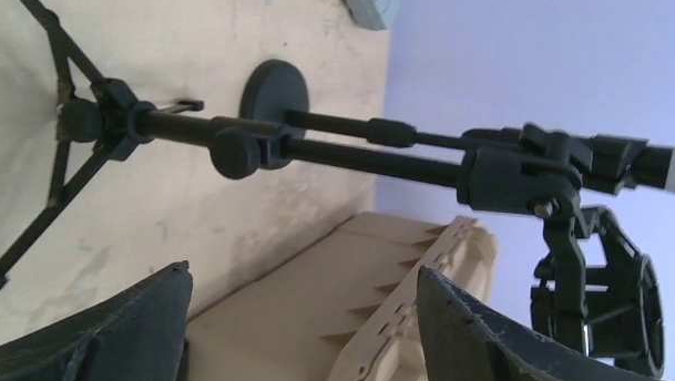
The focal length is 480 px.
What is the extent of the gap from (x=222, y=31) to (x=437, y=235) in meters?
0.40

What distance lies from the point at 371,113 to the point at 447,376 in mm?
650

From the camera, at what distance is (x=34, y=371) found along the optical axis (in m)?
0.07

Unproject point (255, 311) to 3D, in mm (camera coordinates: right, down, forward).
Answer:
(-76, 112, 437)

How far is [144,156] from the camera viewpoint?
13.55 inches

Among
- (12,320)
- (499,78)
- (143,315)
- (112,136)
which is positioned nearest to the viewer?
(143,315)

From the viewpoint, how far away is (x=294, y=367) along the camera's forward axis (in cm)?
35.9

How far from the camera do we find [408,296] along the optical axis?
0.43 metres

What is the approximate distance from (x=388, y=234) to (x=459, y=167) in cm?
47.5

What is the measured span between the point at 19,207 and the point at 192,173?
14.4 cm

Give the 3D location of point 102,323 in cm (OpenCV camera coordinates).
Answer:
(-4.6, 2.6, 9.2)

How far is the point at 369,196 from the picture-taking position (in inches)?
31.31

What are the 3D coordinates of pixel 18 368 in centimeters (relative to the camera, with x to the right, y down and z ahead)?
(-4.7, 2.6, 6.8)

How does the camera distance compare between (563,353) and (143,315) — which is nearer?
(563,353)

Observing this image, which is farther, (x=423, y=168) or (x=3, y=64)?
(x=3, y=64)

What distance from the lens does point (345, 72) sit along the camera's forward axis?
0.62 meters

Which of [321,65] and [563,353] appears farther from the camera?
[321,65]

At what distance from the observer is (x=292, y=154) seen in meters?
0.21

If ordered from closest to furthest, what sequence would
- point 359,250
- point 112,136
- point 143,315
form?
point 143,315 → point 112,136 → point 359,250

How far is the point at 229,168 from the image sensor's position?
19.9 cm

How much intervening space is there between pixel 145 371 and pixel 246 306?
34.6 cm

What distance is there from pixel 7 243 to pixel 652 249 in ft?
2.49

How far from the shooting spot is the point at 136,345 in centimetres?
10.3
